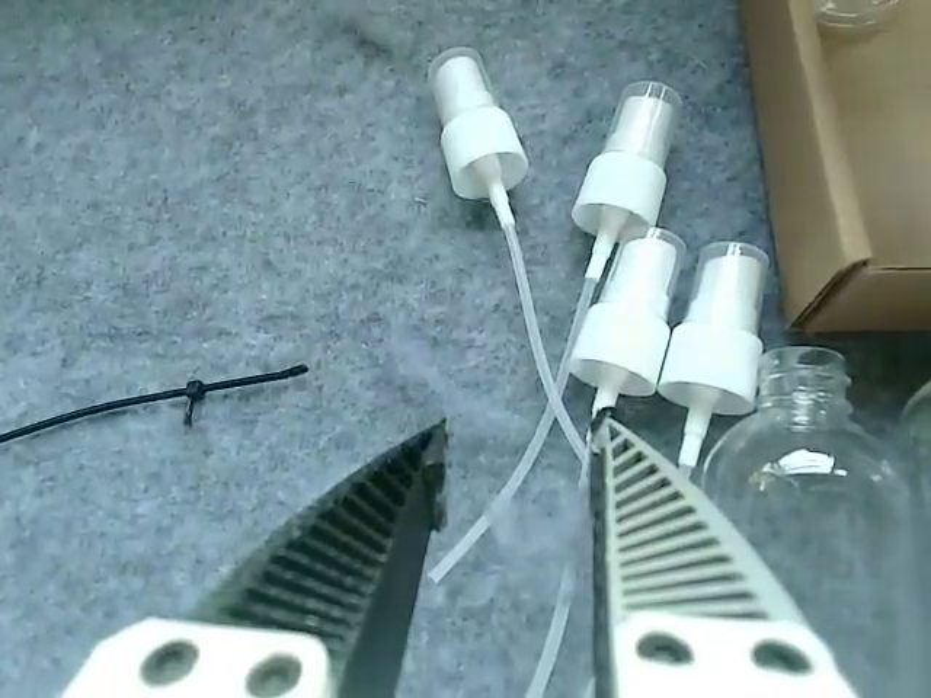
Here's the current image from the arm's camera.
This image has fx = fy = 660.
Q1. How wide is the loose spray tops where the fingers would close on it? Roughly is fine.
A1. Approx. 2 centimeters.

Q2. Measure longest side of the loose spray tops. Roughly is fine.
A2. Approx. 5 centimeters.

